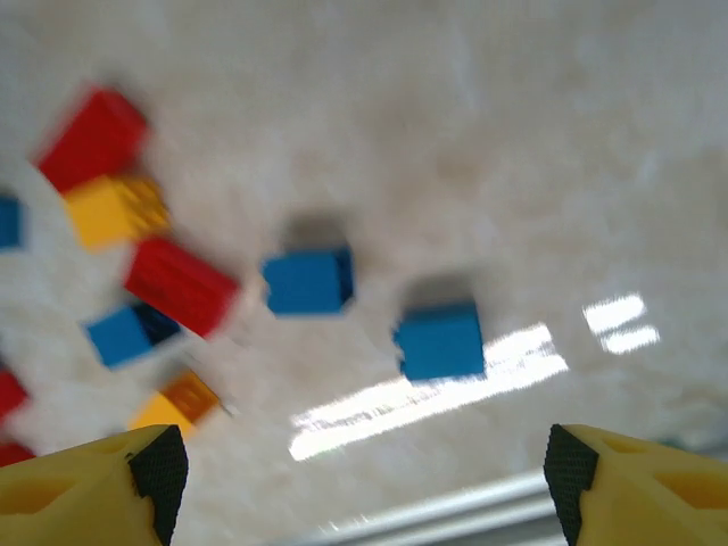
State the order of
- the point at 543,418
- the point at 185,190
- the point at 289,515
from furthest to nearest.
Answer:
the point at 289,515
the point at 185,190
the point at 543,418

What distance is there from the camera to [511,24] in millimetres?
209

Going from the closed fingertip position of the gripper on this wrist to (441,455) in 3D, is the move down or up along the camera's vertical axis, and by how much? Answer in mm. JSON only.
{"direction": "down", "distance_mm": 70}

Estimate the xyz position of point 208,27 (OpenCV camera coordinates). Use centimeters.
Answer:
(-8.5, -13.7, 24.2)

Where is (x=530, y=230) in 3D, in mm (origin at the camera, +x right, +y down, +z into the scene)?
(85, -24, 227)

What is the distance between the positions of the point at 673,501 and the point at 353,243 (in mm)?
201

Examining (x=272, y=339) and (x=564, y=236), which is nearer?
(x=564, y=236)

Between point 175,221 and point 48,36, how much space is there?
132mm

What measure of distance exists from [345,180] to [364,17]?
0.266 feet

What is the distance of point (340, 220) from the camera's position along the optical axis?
248 mm

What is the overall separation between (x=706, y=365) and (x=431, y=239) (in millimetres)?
151

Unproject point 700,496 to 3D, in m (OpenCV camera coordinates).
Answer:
(0.053, 0.035, 0.070)

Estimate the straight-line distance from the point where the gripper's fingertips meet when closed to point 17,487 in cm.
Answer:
6.0

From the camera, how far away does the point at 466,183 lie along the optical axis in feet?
0.75

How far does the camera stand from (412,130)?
230 mm

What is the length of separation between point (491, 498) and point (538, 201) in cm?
17.4

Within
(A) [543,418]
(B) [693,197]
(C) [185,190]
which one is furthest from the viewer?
(C) [185,190]

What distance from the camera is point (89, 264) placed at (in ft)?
0.96

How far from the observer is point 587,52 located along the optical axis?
0.672ft

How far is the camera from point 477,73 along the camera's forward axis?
217mm

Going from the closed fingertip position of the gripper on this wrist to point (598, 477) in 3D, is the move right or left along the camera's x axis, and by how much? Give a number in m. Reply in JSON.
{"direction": "right", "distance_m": 0.039}

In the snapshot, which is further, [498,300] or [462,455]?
[462,455]

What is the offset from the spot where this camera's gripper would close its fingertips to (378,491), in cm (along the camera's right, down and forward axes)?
(0.8, 9.9, 18.6)

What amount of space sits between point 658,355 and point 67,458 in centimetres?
25.0

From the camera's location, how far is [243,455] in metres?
0.30

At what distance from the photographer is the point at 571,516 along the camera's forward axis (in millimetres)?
84

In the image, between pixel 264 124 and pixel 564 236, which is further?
pixel 264 124
